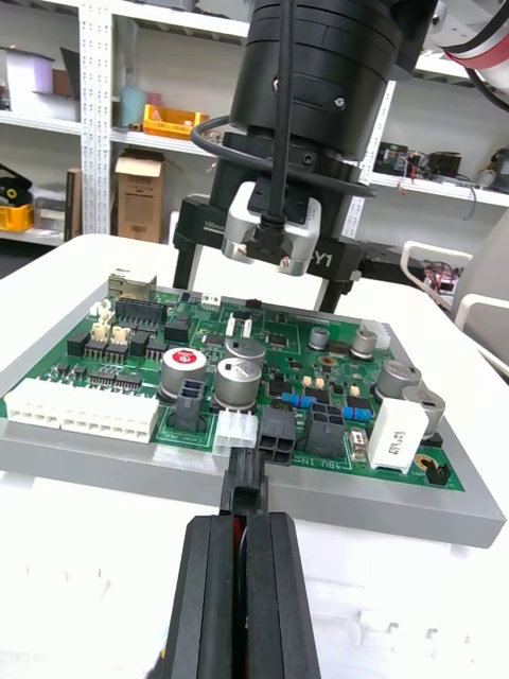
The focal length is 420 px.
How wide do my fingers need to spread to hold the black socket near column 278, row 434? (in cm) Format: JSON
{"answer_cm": 1.2}
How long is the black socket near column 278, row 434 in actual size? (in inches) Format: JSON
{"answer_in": 0.8}
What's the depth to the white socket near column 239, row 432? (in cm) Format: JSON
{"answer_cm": 14.2}
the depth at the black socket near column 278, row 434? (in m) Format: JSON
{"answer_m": 0.138}
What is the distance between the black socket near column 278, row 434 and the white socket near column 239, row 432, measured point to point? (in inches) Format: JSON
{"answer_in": 0.5}
